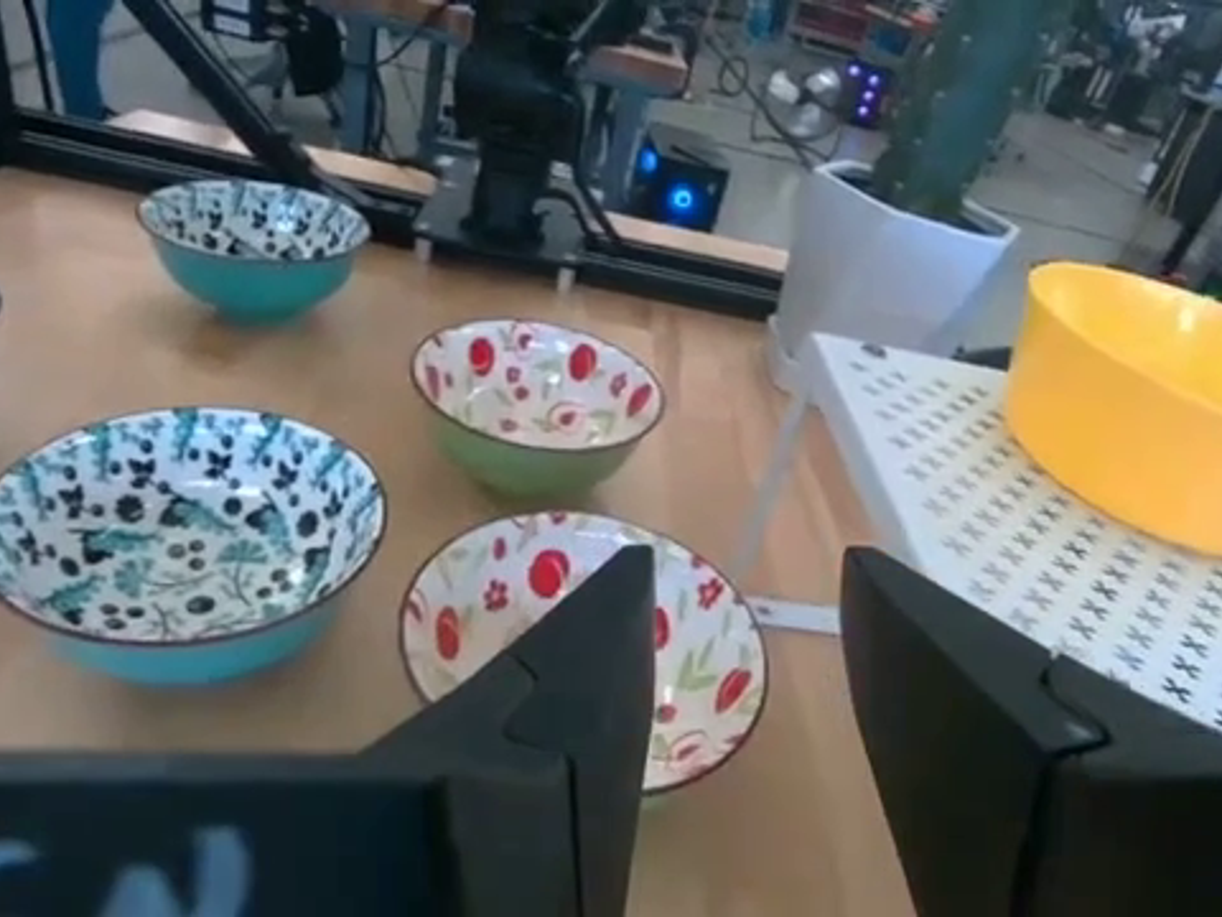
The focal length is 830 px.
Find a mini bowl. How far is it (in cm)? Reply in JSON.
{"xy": [179, 533], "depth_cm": 33.2}
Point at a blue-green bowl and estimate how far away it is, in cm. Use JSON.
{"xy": [222, 217], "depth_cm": 54.5}
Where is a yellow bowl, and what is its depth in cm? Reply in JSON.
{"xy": [1207, 429], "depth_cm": 22.5}
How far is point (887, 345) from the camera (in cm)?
57.0
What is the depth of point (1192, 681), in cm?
19.0
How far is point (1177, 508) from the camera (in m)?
0.238
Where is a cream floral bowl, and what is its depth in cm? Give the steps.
Location: (540, 393)
Endpoints: (434, 407), (663, 407)
Apparent span = 663 − 434 = 229 px
Real span ≈ 12.5 cm
Depth = focal length × real span ÷ apparent span = 830 × 12.5 ÷ 229 = 45.3 cm
